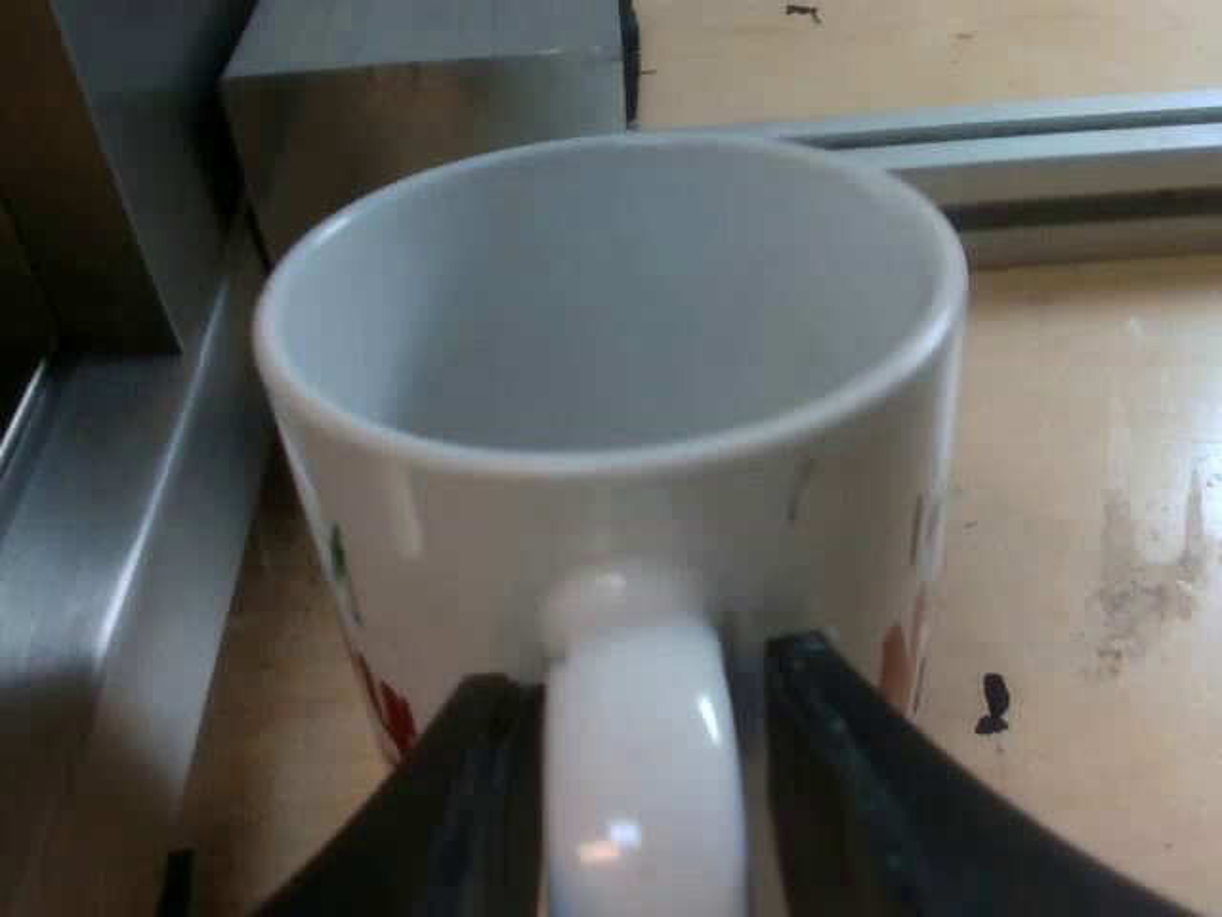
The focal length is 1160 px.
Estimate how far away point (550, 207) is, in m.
0.166
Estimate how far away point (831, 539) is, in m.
0.119
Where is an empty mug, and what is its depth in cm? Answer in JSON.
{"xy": [611, 363], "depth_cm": 18.3}
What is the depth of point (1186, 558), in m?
0.229
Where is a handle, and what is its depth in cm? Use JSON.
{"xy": [640, 765], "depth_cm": 9.0}
